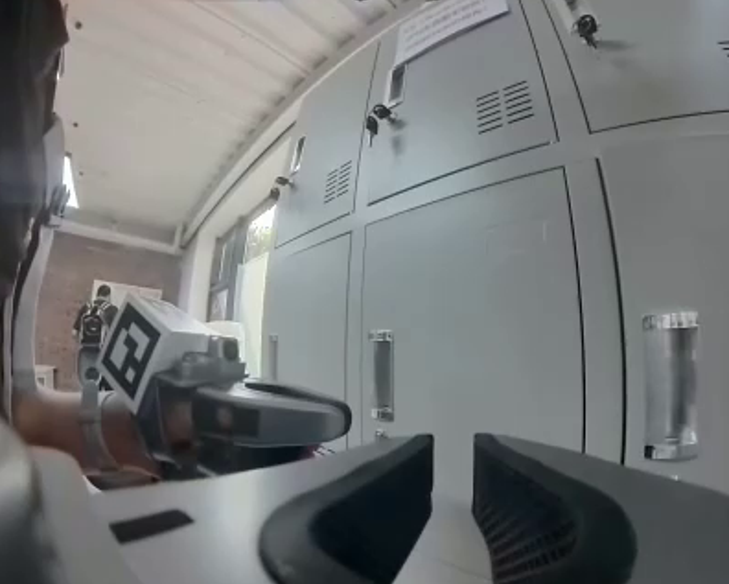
Determine whether the spot at pixel column 289, row 273 is positioned farther from the camera than the spot at pixel column 543, row 105.
Answer: yes
Determine whether the spot at pixel column 420, row 323 is positioned farther from the camera than the spot at pixel column 547, row 352.
Answer: yes
Determine whether the spot at pixel column 464, row 260 is positioned farther from the camera than the spot at pixel column 358, row 140.
Answer: no
What's the camera's distance to the spot at pixel column 400, row 306? Round it.
Answer: 0.32 meters
